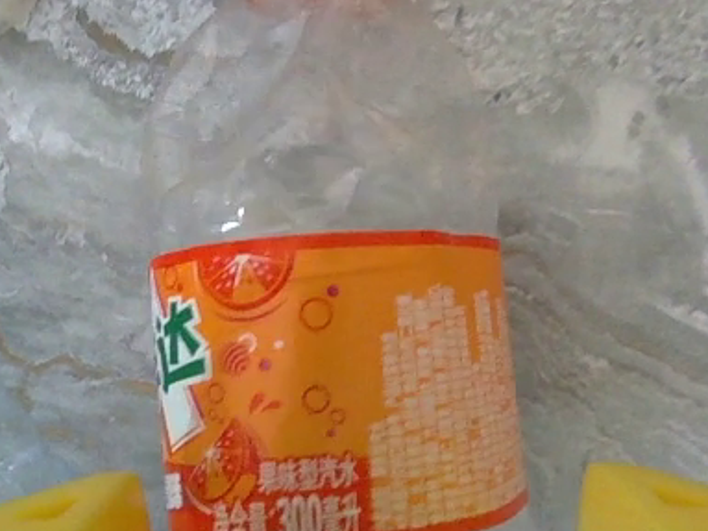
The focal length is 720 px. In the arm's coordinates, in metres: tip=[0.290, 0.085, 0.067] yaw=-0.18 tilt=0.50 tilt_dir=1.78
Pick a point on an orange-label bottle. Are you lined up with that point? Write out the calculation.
Orange-label bottle: at (337, 396)
Where the gripper would land: (363, 503)
Error right in the picture: about -0.004 m
Error up in the picture: about 0.015 m
Picture right, in the arm's axes = (cos(yaw), sin(yaw)) = (cos(-0.18), sin(-0.18)) = (0.984, -0.179)
Picture up, in the arm's axes = (-sin(yaw), cos(yaw)) = (0.179, 0.984)
Move = error right * picture right + error up * picture up = -0.004 * (0.984, -0.179) + 0.015 * (0.179, 0.984) = (-0.001, 0.015) m
New position = tip + move = (0.290, 0.085) + (-0.001, 0.015) = (0.289, 0.100) m
Length of the move = sqrt((-0.001)^2 + 0.015^2) = 0.015 m
Lined up (within 0.02 m)? 0.015 < 0.02, so yes
